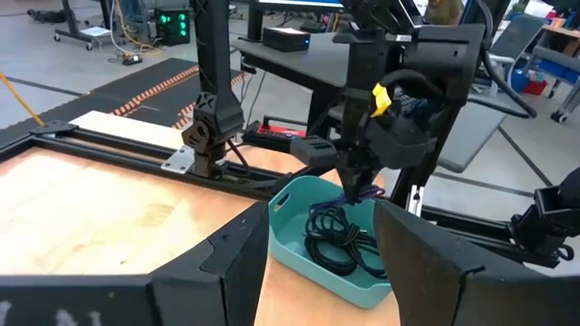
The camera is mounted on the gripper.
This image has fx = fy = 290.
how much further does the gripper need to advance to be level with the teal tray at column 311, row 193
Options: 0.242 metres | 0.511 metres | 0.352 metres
0.352 metres
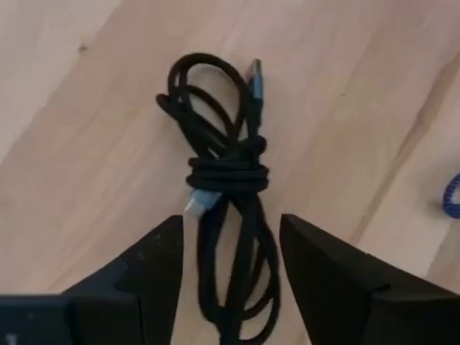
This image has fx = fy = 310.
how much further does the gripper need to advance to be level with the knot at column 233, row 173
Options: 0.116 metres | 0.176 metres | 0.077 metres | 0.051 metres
0.051 metres
